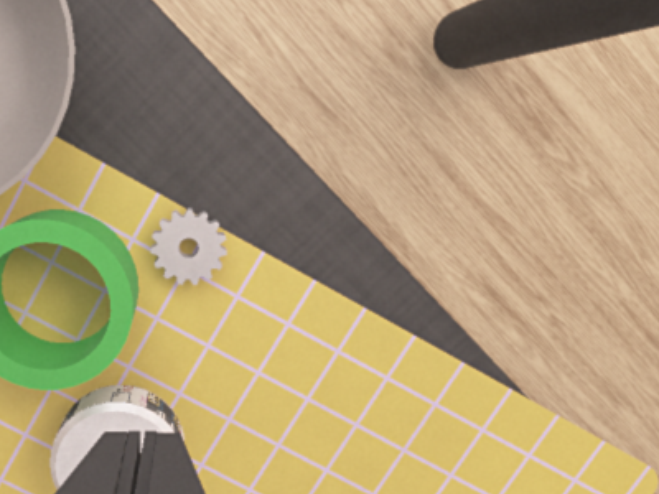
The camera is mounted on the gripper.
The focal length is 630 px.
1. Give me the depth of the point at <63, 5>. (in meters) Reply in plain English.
Somewhere near 0.310 meters.
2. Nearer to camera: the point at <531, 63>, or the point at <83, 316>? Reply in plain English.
Should be the point at <83, 316>.
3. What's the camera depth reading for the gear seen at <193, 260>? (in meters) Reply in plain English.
About 0.384 meters.
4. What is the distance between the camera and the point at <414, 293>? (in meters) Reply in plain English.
Its depth is about 0.433 meters.
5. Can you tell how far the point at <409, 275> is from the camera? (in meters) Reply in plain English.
I'd estimate 0.430 meters.
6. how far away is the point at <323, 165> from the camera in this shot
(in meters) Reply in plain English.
Estimated at 1.036 meters.
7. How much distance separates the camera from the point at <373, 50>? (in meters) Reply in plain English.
Roughly 1.020 meters from the viewpoint.
